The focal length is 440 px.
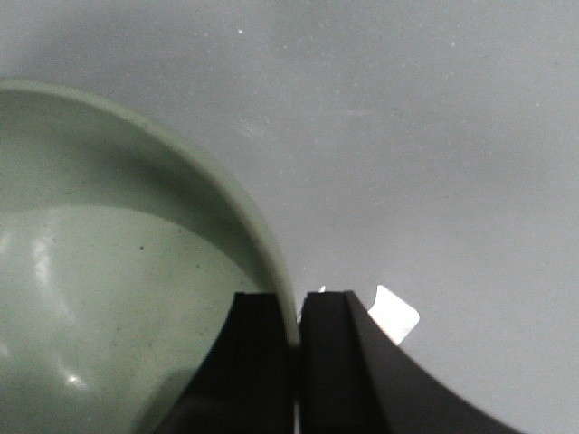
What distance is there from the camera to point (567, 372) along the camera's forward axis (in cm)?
16.9

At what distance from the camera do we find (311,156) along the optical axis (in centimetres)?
16.5

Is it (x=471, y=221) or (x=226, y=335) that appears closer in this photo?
(x=226, y=335)

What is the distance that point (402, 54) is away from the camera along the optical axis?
15.7 centimetres

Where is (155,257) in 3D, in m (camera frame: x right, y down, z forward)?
(-0.047, 0.018, 0.158)

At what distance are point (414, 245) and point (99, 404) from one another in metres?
0.126

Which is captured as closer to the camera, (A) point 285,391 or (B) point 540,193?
(A) point 285,391

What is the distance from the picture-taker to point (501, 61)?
0.508ft

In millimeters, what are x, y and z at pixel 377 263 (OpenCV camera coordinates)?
(35, 22, 169)

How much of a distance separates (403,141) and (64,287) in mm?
132

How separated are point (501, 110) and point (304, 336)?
0.368 ft

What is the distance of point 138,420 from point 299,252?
81 millimetres

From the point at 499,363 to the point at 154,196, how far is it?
0.142 m

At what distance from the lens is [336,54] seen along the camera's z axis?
15.9cm

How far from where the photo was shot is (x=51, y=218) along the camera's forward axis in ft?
0.512

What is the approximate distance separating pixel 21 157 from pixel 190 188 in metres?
0.052

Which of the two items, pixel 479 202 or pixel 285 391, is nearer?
pixel 285 391

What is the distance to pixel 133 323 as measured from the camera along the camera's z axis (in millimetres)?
160

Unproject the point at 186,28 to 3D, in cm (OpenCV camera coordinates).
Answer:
(-3.5, -6.3, 15.9)

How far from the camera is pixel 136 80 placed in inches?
6.40

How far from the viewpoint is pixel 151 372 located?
159 millimetres
